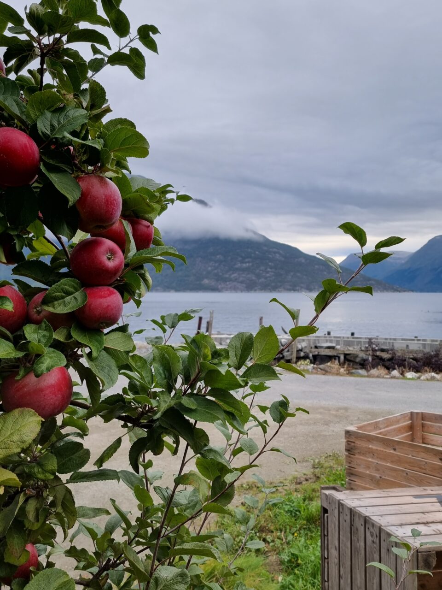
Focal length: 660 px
Give your best guess for how wide the apple at column 98, row 203 is. Report lengths in metres. Number only. Answer: 0.076
